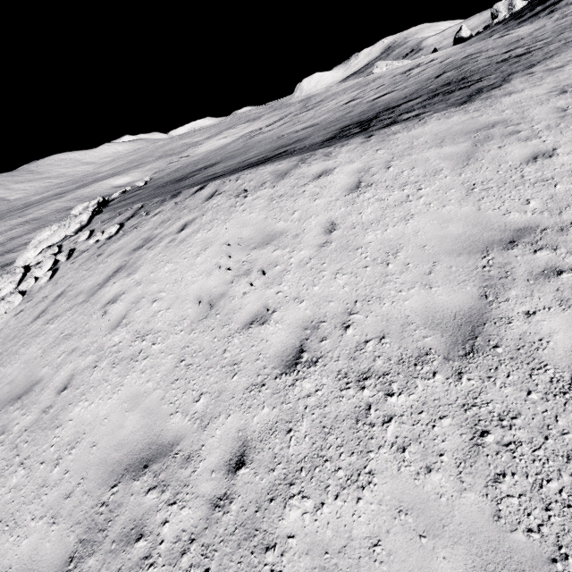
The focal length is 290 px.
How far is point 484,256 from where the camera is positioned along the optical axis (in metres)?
4.06

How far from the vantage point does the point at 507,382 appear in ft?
9.66

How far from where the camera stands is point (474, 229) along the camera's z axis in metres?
4.47

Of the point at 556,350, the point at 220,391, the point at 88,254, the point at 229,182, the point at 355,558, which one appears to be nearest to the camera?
the point at 355,558

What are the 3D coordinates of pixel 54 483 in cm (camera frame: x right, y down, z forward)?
(-329, 281, 406)

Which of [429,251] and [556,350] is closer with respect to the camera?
[556,350]

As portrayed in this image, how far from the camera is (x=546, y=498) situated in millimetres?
2318

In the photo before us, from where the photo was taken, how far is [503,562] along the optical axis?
85.1 inches

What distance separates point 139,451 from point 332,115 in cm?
1846

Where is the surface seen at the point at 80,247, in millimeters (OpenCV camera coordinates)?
(-7749, -1469, 10805)

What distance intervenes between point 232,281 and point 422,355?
359 cm

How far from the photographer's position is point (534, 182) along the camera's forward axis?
4770 mm

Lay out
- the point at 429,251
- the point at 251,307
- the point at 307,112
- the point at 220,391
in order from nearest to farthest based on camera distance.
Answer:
the point at 220,391
the point at 429,251
the point at 251,307
the point at 307,112

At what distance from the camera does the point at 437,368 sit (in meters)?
3.27

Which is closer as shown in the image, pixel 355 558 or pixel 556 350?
pixel 355 558

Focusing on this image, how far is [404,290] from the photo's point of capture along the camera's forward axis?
415 cm

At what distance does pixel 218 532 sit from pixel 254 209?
599 cm

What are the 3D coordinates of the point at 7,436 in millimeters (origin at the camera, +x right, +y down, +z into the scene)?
(-4996, 2703, 5133)

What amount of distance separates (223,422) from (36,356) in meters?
5.74

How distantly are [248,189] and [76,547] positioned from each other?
695cm

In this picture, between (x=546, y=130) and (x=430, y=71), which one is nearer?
(x=546, y=130)

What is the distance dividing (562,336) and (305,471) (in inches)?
123

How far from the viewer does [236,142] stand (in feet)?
69.8
